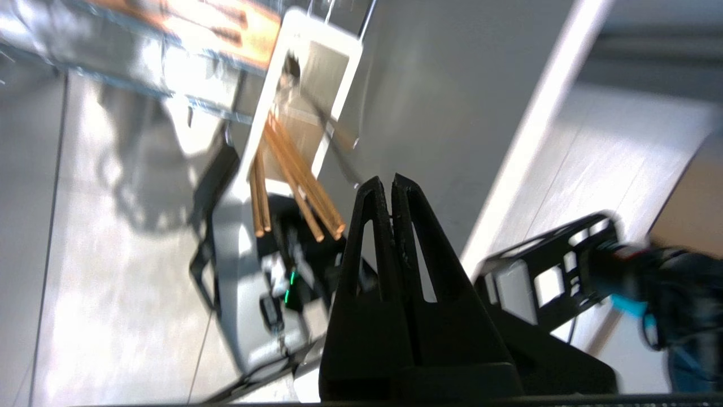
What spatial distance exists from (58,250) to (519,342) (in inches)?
37.43

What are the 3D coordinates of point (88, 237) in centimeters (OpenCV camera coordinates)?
(-62.4, 6.6, 83.4)

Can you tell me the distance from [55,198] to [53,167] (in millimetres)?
70

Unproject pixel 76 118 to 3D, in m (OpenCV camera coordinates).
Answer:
(-0.574, -0.180, 0.735)

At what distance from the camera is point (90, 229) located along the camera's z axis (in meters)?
0.830

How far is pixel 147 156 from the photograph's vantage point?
0.824 meters

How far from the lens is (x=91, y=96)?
2.400 feet

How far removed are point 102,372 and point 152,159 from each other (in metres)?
0.615

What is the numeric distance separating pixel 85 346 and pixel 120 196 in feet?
1.390

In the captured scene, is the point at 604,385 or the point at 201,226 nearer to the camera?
the point at 604,385

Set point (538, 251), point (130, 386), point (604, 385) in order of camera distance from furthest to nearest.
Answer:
point (130, 386) > point (538, 251) > point (604, 385)

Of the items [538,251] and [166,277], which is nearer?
[538,251]

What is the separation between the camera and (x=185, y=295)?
1.001m

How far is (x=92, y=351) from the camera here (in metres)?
0.945

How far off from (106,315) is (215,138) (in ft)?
1.740

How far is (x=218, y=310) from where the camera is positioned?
0.852 m

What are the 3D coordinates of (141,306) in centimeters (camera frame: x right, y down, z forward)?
(-57.6, 25.7, 95.6)

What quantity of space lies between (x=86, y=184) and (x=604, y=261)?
0.997 m

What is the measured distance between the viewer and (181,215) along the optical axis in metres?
0.911

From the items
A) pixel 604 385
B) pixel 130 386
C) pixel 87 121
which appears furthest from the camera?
pixel 130 386

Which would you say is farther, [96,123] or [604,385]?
[96,123]

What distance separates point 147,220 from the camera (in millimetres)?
879

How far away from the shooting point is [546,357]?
0.332 m
